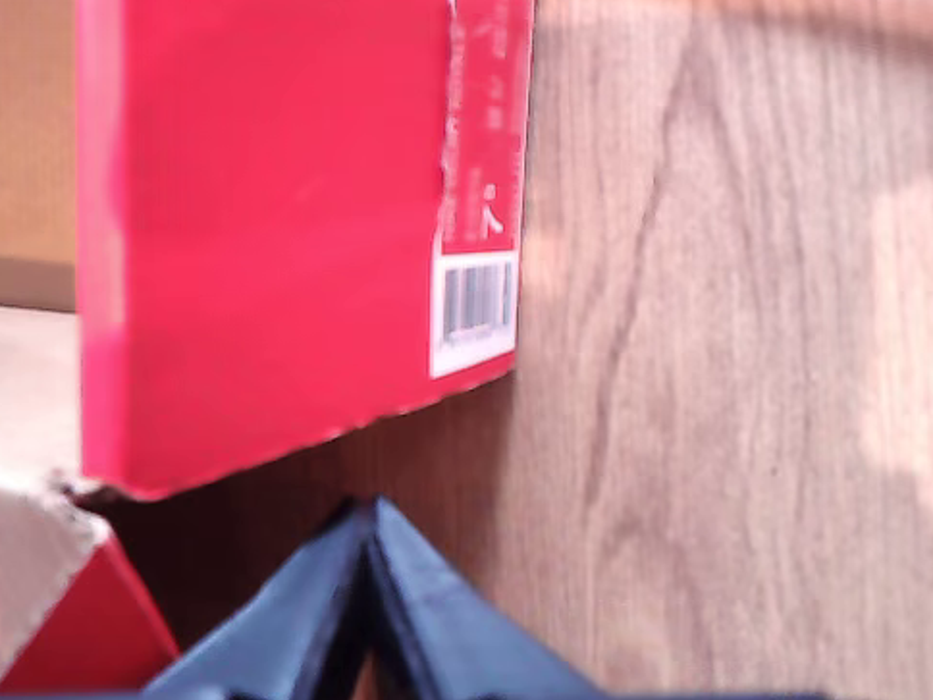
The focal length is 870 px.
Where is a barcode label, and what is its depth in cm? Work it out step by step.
Location: (473, 284)
Edge pixels: (472, 365), (477, 255)
Apparent size = sqrt((477 - 472)**2 + (365 - 255)**2) = 110 px
Real size ~ 1.9 cm
Distance = focal length * real size / apparent size = 870 * 1.9 / 110 = 15.0 cm
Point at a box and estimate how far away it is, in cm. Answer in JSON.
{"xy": [307, 33], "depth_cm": 10.0}
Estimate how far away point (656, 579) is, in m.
0.169
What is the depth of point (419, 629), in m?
0.091
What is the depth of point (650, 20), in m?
0.163
